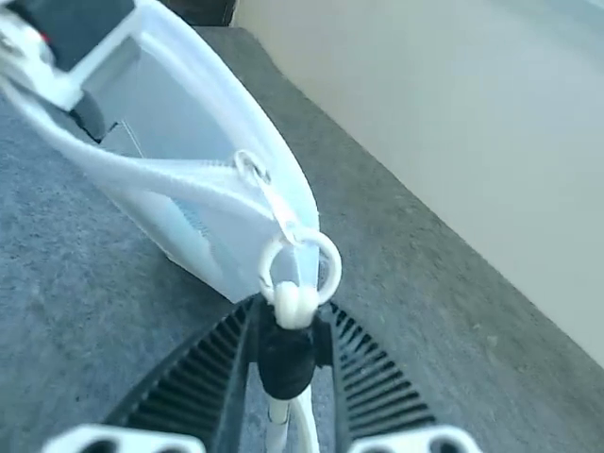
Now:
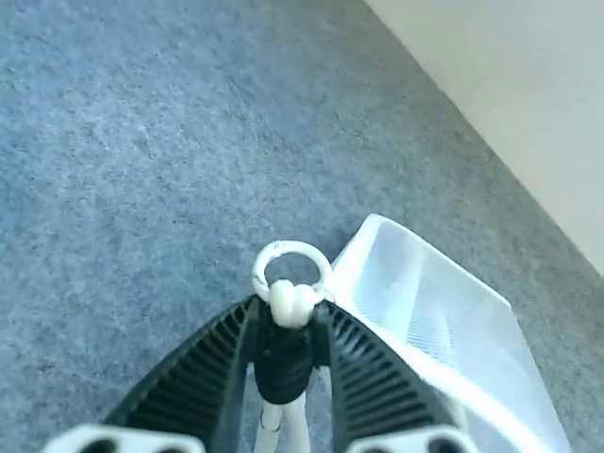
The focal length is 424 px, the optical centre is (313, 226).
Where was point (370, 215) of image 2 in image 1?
hidden
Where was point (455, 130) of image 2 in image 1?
[396, 205]
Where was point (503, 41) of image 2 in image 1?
[425, 114]
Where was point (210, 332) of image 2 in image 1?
on the gripper
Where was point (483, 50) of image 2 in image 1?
[409, 124]
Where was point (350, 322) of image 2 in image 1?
on the gripper
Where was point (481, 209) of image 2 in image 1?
[431, 289]
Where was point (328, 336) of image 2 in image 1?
on the gripper
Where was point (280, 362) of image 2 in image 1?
moved
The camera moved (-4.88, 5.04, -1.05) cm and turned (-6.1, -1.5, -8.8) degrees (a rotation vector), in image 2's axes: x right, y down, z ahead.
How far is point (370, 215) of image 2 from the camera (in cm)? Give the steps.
Same point in image 1: hidden, so can't triangulate
Depth by eye: about 33.9 cm
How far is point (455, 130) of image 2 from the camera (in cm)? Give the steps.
Same point in image 1: (396, 205)
Lens distortion: small
Without the rotation = (396, 205) rotated by (6.1, 1.5, 8.8) degrees = (414, 173)
Disparity in y = 173 - 130 = 43 px
Pixels from centre = 173 - 226 = -53 px
Depth = (focal length * move down - pixels from centre * move ahead) / disparity = (424 * 5.04 - (-53) * (-1.05)) / 43 = (2136.96 - 55.65) / 43 = 2081.31 / 43 = 48.4 cm
